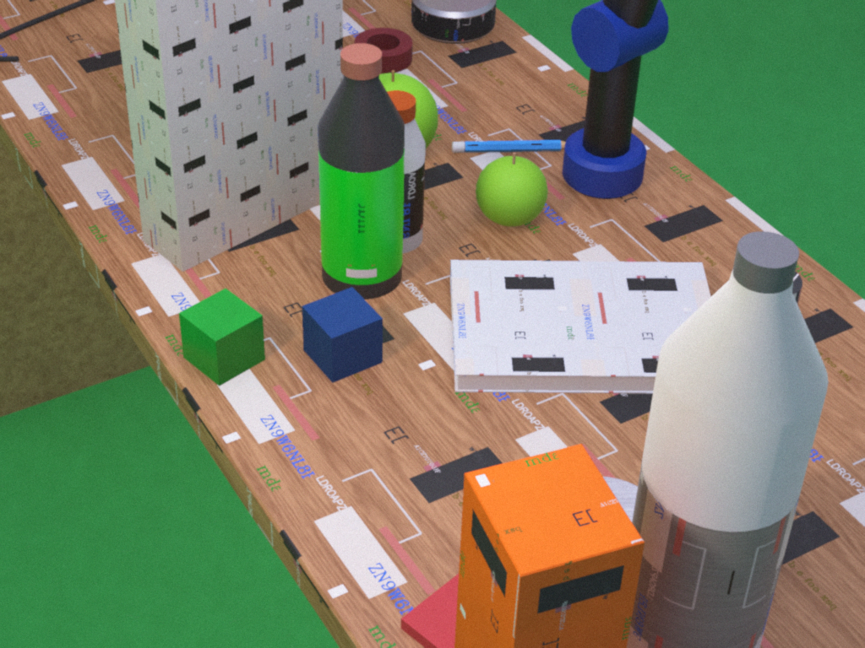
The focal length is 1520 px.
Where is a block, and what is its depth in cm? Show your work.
Location: (342, 334)
Endpoints: (327, 296), (358, 371)
Apparent size = sqrt((358 - 327)^2 + (371 - 296)^2) = 81 px
Real size ≈ 6.0 cm
Distance = focal length * real size / apparent size = 1520 * 6.0 / 81 = 112.6 cm
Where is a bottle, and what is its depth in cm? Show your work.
Location: (361, 180)
Endpoints: (319, 171), (403, 171)
Apparent size = 403 - 319 = 84 px
Real size ≈ 6.3 cm
Distance = focal length * real size / apparent size = 1520 * 6.3 / 84 = 114.0 cm
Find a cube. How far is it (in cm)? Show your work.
Location: (222, 336)
Endpoints: (203, 300), (242, 372)
Apparent size = sqrt((242 - 203)^2 + (372 - 300)^2) = 82 px
Real size ≈ 6.0 cm
Distance = focal length * real size / apparent size = 1520 * 6.0 / 82 = 111.2 cm
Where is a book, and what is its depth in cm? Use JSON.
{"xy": [567, 323], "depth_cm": 115.8}
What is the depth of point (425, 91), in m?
1.321
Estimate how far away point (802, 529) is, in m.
1.025
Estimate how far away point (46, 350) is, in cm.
214.6
